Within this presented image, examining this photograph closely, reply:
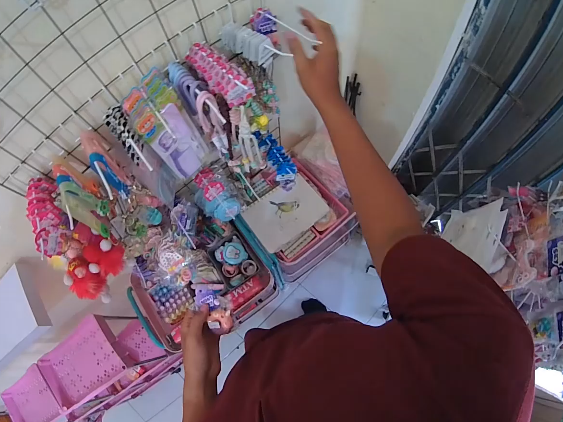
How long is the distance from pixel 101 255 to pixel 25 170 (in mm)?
183

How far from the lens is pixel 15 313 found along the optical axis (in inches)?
14.69

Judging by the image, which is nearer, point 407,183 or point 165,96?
point 165,96

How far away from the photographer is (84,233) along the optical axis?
15.52 inches

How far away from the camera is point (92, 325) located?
63.4 cm

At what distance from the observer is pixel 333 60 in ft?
1.370

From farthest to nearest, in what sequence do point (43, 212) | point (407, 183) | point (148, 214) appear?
point (407, 183), point (148, 214), point (43, 212)

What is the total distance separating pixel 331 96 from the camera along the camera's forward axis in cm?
41.5

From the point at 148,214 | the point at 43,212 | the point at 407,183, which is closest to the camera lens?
the point at 43,212

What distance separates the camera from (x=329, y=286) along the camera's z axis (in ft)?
4.824

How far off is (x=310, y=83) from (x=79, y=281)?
46.8cm

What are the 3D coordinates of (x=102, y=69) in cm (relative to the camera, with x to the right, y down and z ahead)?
(-24.4, -19.4, 31.9)

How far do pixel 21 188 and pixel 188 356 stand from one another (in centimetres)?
37.6

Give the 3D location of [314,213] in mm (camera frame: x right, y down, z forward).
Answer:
(91, 8, 825)

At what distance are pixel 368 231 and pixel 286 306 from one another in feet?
3.469

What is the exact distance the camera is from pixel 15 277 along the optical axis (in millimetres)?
399

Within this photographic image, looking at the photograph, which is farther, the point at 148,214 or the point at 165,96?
the point at 148,214

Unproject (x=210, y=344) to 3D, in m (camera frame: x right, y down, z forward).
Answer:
(-0.108, 0.221, 0.440)

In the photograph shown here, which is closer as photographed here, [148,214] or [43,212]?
[43,212]

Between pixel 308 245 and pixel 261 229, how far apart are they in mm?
142

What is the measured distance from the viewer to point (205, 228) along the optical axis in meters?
0.777

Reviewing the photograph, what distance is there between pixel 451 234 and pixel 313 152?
0.465 meters

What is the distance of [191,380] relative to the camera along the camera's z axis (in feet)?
1.311
